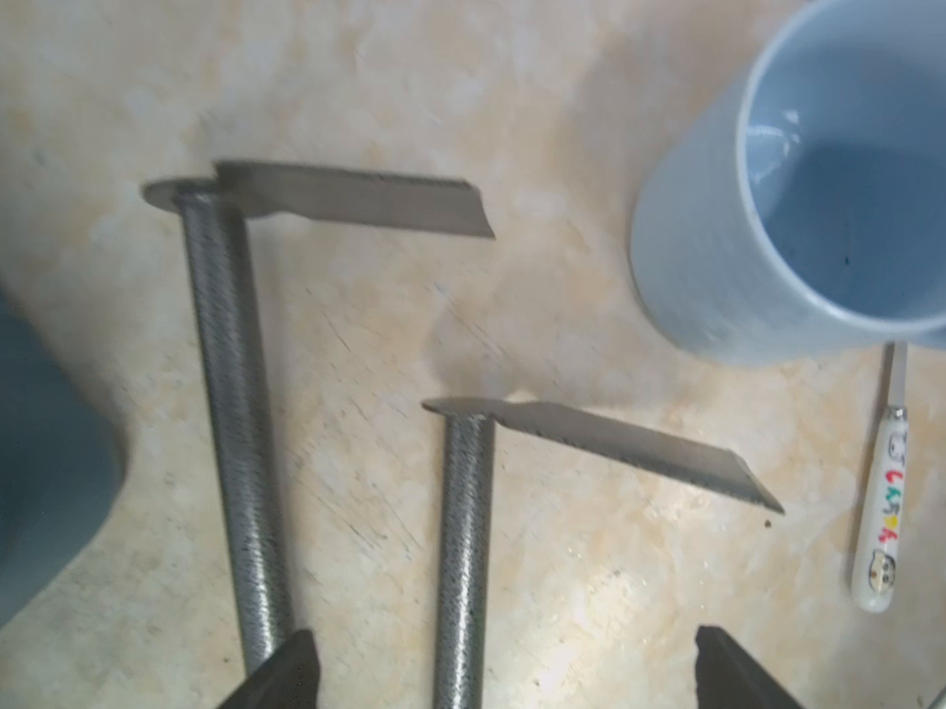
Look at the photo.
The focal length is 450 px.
Q: how far are the fingertips from the light blue mug at 884,199, in inches?
Answer: 7.7
Which side of the fingers is the small white-handled utensil at 880,511 on, and how far over, in inches? Count right as positive.
Answer: 6.4
How far from the camera would you say the small white-handled utensil at 880,511 is, in inches?
Answer: 7.8
